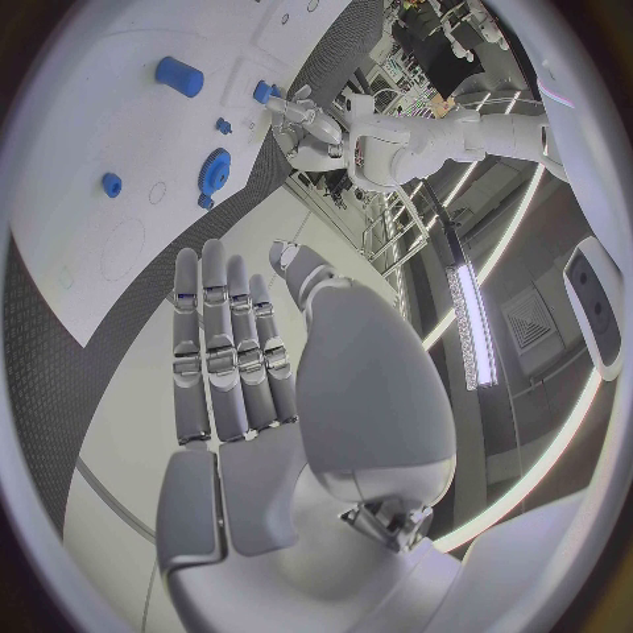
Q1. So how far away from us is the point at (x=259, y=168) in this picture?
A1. Around 37.6 centimeters.

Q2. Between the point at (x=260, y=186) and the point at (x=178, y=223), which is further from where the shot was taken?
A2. The point at (x=260, y=186), it's more distant.

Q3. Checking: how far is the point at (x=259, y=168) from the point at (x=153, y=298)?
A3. Roughly 33.8 centimeters.

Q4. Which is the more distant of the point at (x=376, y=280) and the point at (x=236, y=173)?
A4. That would be the point at (x=376, y=280).

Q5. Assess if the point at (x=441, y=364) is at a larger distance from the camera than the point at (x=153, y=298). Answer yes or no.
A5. Yes

